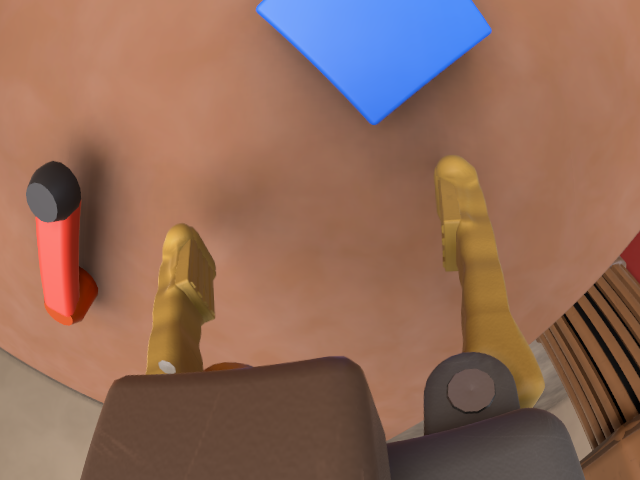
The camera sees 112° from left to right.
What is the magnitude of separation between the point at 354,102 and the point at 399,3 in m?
0.039

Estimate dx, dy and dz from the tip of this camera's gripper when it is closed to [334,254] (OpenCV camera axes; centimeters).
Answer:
(1.0, 1.8, 4.9)

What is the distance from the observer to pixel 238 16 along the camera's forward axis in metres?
0.112

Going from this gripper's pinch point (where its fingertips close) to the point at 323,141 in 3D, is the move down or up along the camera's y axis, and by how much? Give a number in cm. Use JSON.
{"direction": "up", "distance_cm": 3.6}

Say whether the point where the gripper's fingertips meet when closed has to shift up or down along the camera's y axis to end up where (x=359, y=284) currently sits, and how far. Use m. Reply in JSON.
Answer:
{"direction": "down", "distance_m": 0.037}

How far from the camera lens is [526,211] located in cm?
16.9

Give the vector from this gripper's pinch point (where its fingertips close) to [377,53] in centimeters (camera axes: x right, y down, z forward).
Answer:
(2.1, -5.2, -4.0)

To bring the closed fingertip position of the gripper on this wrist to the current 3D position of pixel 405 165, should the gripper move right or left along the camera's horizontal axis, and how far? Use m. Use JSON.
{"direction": "right", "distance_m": 0.044}

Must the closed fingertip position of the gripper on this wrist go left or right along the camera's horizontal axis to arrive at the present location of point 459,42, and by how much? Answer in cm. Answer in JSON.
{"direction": "right", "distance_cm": 5.1}

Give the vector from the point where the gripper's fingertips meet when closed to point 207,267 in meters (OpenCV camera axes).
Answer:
(-0.046, 0.022, -0.002)

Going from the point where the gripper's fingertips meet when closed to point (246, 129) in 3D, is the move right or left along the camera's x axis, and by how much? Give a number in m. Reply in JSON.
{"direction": "left", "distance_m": 0.032}

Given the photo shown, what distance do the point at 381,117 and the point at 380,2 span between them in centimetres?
4.1

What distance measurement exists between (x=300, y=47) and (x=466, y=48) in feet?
0.191

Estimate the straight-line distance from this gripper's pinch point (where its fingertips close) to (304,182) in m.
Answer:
0.030

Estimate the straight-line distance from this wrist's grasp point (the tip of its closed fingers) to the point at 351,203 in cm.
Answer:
3.7

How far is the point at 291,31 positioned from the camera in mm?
91

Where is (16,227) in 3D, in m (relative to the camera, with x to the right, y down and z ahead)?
(-0.225, -0.009, 0.168)

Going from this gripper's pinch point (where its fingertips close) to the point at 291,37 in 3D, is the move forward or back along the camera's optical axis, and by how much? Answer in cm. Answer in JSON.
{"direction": "back", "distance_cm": 4.3}

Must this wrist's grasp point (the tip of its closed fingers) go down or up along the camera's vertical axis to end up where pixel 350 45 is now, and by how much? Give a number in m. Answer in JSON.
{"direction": "up", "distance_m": 0.054}

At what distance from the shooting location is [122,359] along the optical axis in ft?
0.830
